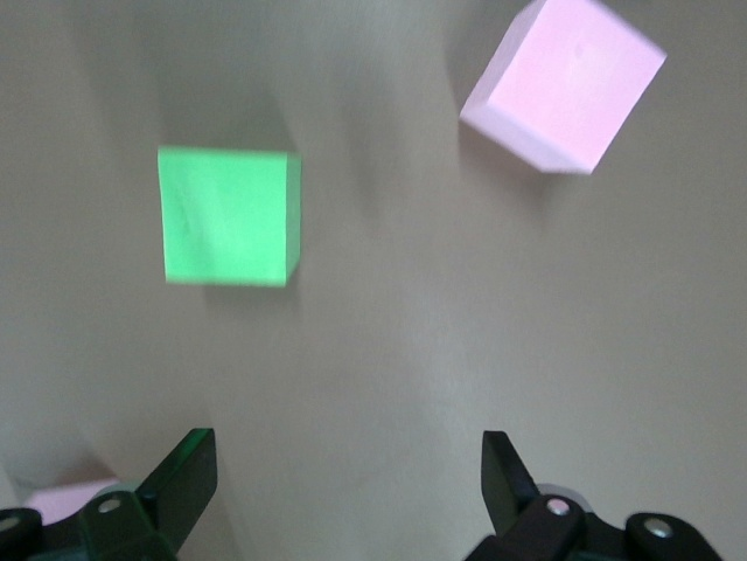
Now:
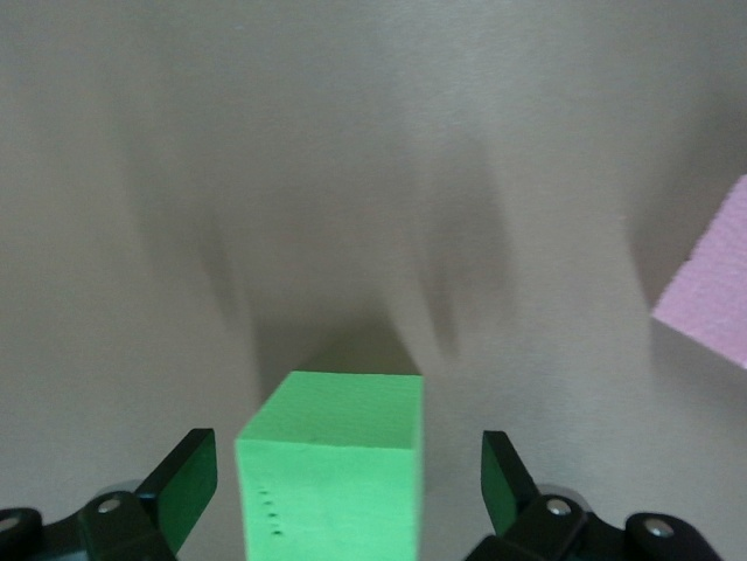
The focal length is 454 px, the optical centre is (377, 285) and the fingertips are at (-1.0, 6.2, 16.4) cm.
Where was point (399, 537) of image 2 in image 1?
[276, 230]
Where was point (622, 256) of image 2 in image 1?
[442, 70]
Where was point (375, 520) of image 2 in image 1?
[258, 216]
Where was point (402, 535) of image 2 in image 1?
[278, 229]
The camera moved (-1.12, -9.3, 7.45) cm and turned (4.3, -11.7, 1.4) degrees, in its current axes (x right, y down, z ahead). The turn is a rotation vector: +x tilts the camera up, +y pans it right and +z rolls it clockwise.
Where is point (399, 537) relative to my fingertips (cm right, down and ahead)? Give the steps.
Same point in image 1: (276, 230)
Lens distortion: small
Without the rotation = (276, 230) rotated by (-4.3, 11.7, -1.4) degrees = (370, 267)
Disparity in y = 267 − 537 = -270 px
Pixels from centre = 267 − 285 = -18 px
Depth = (focal length × move down − pixels from centre × move ahead) / disparity = (454 × (-9.3) − (-18) × 7.45) / (-270) = (-4222.2 − (-134.1)) / (-270) = -4088.1 / (-270) = 15.1 cm
Right of the camera = (x − centre x) × depth / focal length = (399 − 377) × 15.1 / 454 = 0.7 cm
Down from the camera = (y − centre y) × depth / focal length = (537 − 285) × 15.1 / 454 = 8.4 cm
Offset = (right, down, depth) − fingertips = (0.7, 8.4, 15.1) − (-1.0, 6.2, 16.4) = (1.7, 2.2, -1.3) cm
Would closing now pinch that exact spot? no
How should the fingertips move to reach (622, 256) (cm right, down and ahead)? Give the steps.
Same point in image 1: (442, 70)
Lens distortion: small
Without the rotation = (442, 70) rotated by (-4.3, 11.7, -1.4) degrees = (532, 98)
Disparity in y = 98 − 256 = -158 px
Pixels from centre = 98 − 285 = -187 px
Depth = (focal length × move down − pixels from centre × move ahead) / disparity = (454 × (-9.3) − (-187) × 7.45) / (-158) = (-4222.2 − (-1393.15)) / (-158) = -2829.05 / (-158) = 17.9 cm
Right of the camera = (x − centre x) × depth / focal length = (622 − 377) × 17.9 / 454 = 9.7 cm
Down from the camera = (y − centre y) × depth / focal length = (256 − 285) × 17.9 / 454 = -1.1 cm
Offset = (right, down, depth) − fingertips = (9.7, -1.1, 17.9) − (-1.0, 6.2, 16.4) = (10.7, -7.3, 1.5) cm
Would closing now pinch that exact spot? no
